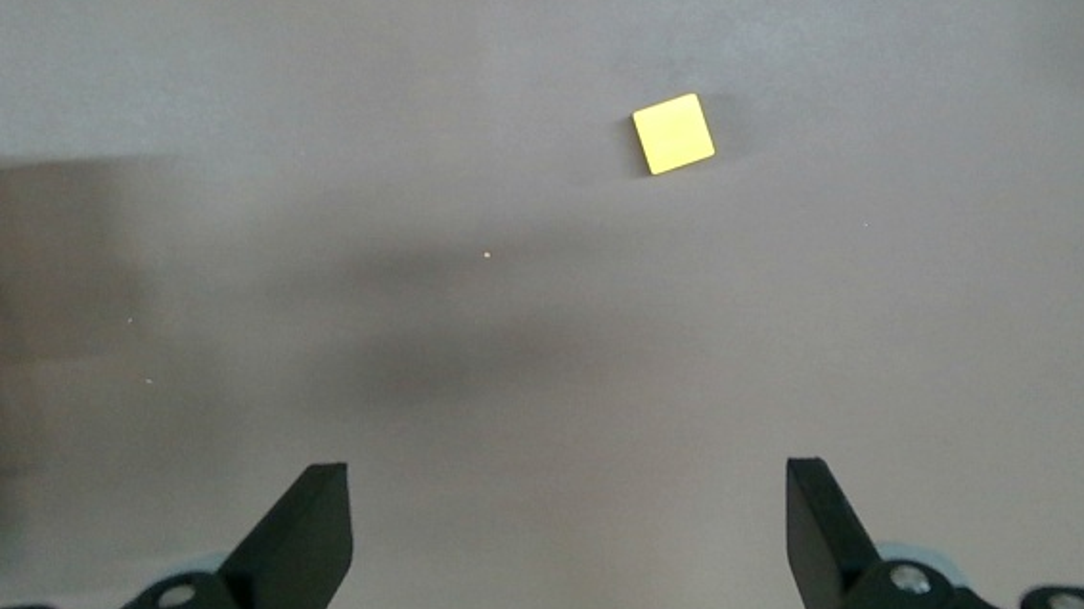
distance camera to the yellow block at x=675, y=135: 55 centimeters
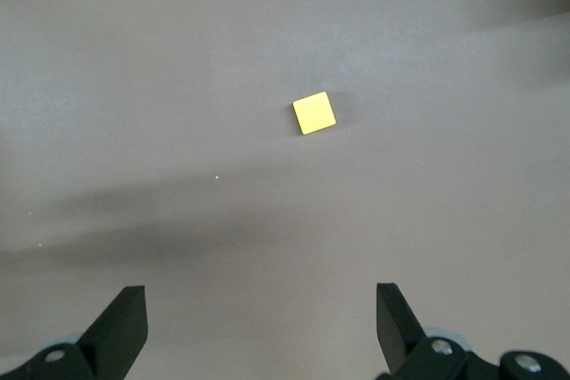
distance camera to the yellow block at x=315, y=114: 56 centimeters
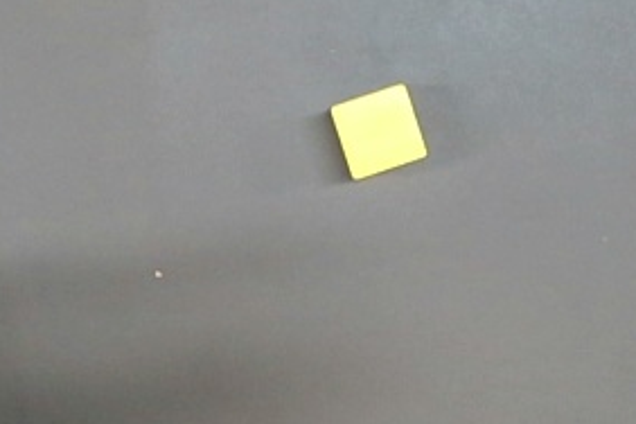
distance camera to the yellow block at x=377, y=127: 55 centimeters
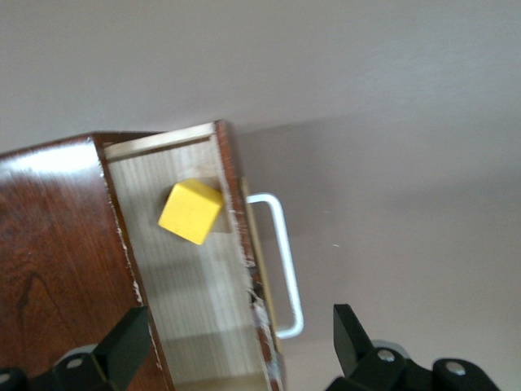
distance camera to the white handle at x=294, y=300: 51 centimeters
